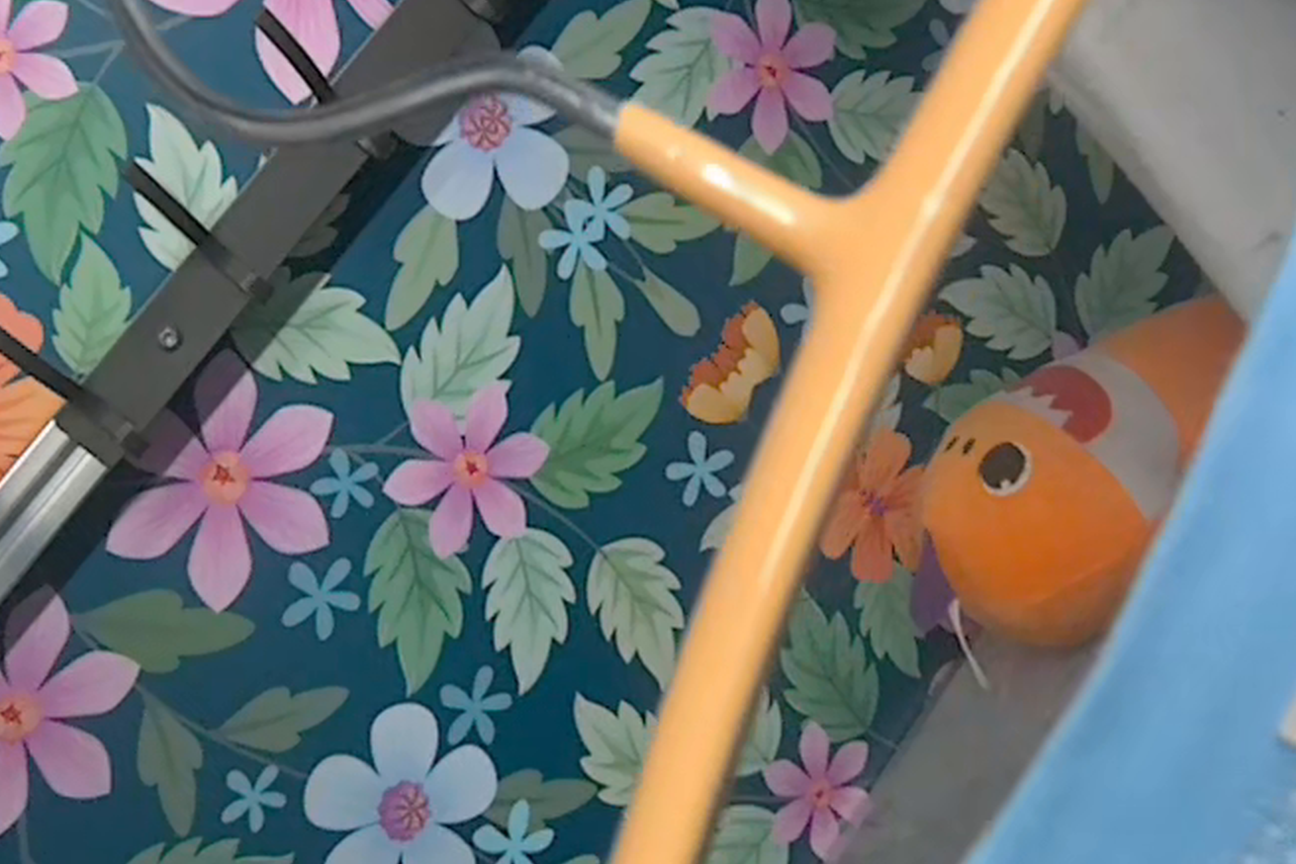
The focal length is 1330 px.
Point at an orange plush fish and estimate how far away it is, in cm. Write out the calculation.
Location: (1063, 459)
Opposite edges: (980, 624), (1126, 331)
Span in pixels = √((1126 − 980)² + (624 − 331)²) = 327 px
Real span ≈ 14.7 cm
Depth = focal length × real span / span in pixels = 1330 × 14.7 / 327 = 59.8 cm
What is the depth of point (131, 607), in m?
0.560
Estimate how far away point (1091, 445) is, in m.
0.565
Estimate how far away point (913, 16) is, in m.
0.670
